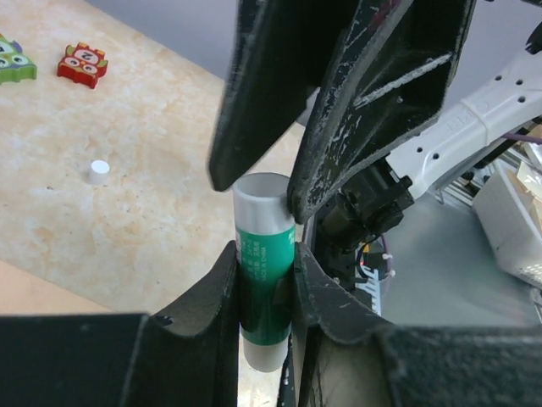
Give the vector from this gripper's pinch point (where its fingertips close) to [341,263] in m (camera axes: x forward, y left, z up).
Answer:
(0.362, -0.099, -0.064)

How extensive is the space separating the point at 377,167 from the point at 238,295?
1.187 feet

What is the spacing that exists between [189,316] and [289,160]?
55.5cm

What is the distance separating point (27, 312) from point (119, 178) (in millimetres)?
180

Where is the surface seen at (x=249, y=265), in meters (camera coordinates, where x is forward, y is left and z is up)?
(0.116, 0.007, -0.020)

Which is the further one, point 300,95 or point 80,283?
point 80,283

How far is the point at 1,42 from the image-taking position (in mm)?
450

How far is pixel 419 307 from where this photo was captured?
55.1 cm

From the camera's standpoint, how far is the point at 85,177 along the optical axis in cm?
41.5

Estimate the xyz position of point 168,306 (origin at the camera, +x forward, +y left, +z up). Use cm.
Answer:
(8.6, 2.4, -2.4)

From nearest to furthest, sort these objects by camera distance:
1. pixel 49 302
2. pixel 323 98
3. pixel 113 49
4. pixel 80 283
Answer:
pixel 323 98 → pixel 49 302 → pixel 80 283 → pixel 113 49

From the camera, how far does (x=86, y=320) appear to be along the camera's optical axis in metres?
0.034

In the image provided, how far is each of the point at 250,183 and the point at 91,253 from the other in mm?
314

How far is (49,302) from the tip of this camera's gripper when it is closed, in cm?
26.8

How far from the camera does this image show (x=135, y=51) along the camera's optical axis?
603 millimetres

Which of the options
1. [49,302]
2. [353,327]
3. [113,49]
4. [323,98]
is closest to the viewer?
[353,327]

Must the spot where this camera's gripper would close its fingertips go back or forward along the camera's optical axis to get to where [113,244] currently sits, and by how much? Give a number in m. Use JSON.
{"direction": "forward", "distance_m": 0.234}

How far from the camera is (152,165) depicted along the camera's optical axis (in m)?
0.472

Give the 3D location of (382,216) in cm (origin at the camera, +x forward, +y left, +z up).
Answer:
(44.6, -13.5, -1.6)

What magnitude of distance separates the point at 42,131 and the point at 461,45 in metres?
0.448

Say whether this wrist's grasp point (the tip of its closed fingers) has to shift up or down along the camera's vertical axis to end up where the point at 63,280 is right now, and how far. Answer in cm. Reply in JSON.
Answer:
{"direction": "down", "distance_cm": 5.2}

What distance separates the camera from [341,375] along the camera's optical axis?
0.186 feet

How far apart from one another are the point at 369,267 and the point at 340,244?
0.073m

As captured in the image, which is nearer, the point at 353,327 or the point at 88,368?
the point at 88,368

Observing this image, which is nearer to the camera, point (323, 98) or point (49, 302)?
point (323, 98)

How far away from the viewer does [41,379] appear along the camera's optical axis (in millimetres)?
31

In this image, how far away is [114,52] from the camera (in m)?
0.575
